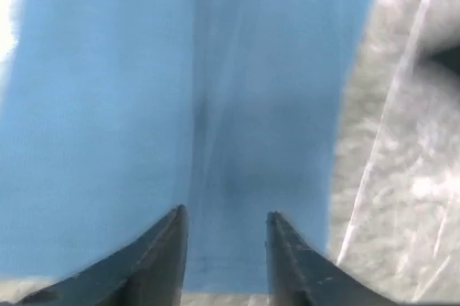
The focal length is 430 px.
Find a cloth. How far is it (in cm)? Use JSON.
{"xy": [190, 31], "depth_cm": 22.5}
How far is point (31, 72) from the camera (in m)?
0.204
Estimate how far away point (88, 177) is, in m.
0.220
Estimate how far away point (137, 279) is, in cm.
8.7
